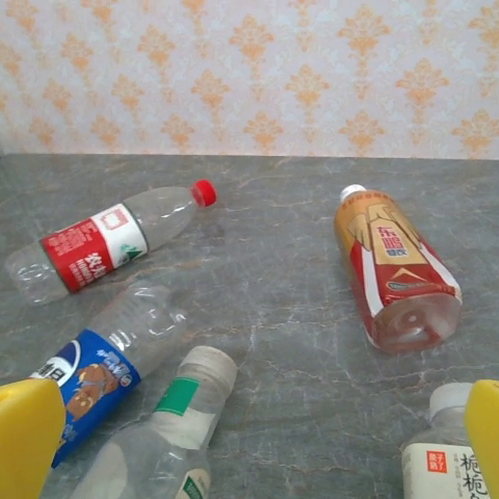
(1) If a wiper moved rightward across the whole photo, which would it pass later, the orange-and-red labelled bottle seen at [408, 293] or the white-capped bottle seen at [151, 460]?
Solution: the orange-and-red labelled bottle
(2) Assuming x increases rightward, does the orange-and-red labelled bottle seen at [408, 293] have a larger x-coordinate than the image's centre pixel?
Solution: yes
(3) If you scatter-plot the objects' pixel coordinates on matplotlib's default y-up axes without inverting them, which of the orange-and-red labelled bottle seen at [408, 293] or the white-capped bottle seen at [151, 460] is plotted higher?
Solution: the white-capped bottle
